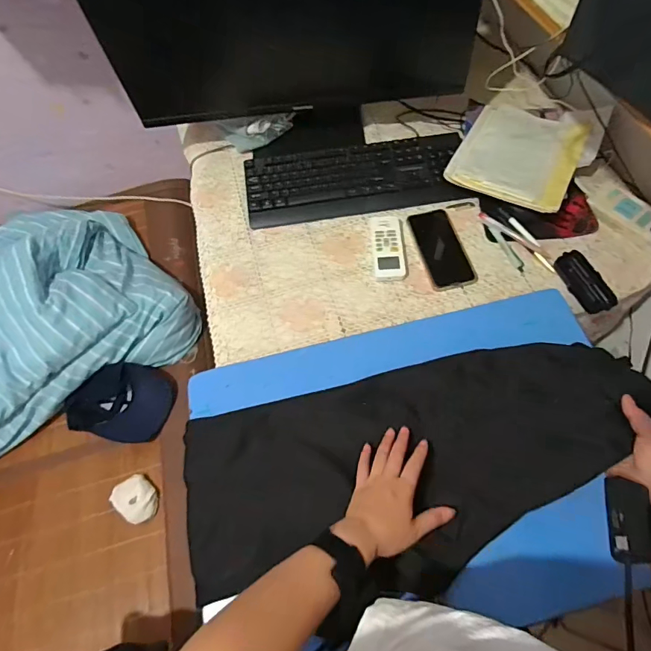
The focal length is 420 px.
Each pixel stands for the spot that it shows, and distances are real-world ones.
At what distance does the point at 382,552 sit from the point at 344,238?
1.671ft

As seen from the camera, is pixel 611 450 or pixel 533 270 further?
pixel 533 270

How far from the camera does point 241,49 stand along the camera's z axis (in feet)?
2.58

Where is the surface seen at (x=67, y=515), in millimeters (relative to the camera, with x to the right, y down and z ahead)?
(-547, 401, 942)

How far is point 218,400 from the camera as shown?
62.1cm

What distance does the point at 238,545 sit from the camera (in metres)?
0.53

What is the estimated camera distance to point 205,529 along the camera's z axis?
0.55 metres

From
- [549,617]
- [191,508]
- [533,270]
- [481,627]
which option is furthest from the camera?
[533,270]

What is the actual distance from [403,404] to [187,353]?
667mm

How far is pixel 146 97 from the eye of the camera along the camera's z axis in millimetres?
789

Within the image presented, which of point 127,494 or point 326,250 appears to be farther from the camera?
point 127,494

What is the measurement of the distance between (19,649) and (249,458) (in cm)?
68.2

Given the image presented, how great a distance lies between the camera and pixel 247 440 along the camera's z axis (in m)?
0.57

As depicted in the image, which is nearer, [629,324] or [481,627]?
[481,627]

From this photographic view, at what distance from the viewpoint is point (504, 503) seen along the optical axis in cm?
50.2

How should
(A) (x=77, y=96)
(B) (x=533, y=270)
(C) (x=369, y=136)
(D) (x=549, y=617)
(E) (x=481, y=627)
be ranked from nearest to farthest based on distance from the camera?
(E) (x=481, y=627) → (D) (x=549, y=617) → (B) (x=533, y=270) → (C) (x=369, y=136) → (A) (x=77, y=96)

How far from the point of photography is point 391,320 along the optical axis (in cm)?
69.2

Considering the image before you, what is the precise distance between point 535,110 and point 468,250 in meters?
0.41

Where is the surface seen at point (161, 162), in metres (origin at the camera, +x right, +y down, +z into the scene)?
(-0.517, -0.517, 1.334)

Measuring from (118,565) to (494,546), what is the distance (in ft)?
2.52

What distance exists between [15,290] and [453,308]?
3.076 ft

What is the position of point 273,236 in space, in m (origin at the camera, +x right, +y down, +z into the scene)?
(-0.096, -0.168, 0.787)

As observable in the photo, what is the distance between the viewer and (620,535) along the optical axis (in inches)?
15.26
